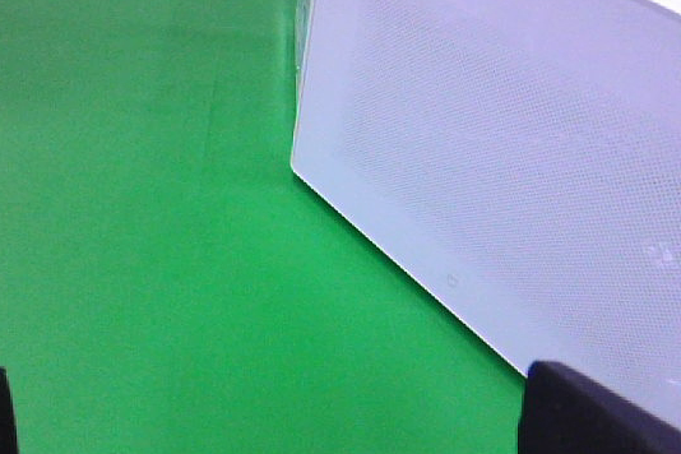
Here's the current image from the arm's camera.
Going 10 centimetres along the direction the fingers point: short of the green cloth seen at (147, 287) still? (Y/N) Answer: Y
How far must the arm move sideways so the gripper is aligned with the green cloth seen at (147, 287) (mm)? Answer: 86 millimetres left
